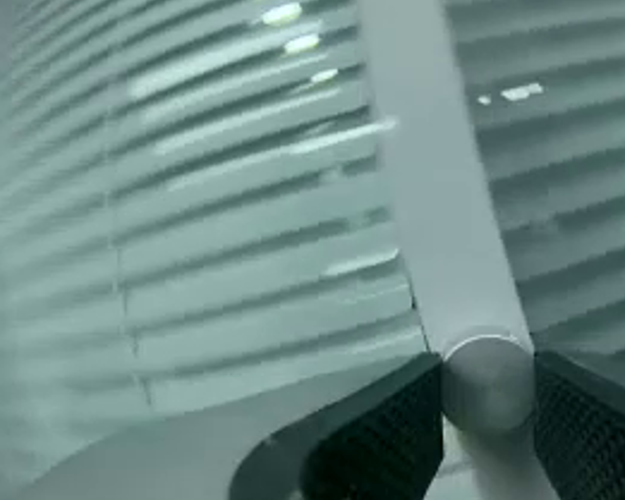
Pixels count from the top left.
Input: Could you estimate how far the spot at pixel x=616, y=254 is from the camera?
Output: 11.2 cm, roughly.
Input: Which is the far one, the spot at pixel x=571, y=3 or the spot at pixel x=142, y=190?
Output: Looks like the spot at pixel x=142, y=190.
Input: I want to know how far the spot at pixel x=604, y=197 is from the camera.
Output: Roughly 11.3 cm from the viewpoint.
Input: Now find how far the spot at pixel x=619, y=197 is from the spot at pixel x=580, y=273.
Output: 3.8 cm or so.
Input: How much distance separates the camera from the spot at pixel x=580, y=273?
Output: It's 11.8 cm away.
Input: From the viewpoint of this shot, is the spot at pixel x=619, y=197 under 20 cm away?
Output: yes
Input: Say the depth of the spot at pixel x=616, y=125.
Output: The camera is 11.0 cm from the spot at pixel x=616, y=125.
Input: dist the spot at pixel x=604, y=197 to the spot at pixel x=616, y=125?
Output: It's about 3.5 cm.
